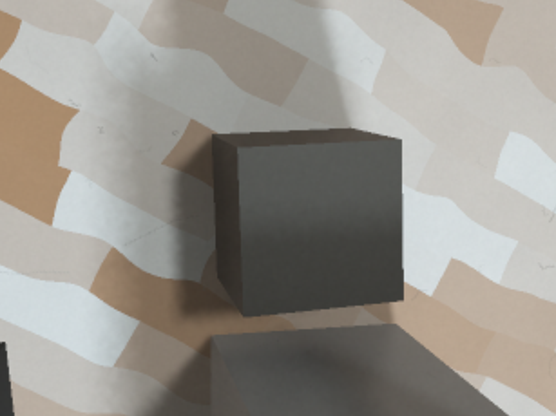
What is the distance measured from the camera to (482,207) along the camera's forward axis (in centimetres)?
23.2

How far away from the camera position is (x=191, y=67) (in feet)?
0.684

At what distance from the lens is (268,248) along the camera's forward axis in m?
0.182

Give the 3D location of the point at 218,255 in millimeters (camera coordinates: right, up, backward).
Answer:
(-15, -12, -214)

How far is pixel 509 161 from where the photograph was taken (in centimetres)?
23.2

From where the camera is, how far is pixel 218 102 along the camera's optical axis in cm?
21.1

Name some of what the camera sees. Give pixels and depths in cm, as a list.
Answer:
- cube [308,219]: 18.3 cm

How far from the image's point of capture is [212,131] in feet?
0.696

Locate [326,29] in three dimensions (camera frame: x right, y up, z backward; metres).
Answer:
(0.013, 0.046, -0.215)

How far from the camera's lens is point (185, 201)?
214 mm

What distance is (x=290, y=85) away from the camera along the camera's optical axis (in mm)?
215
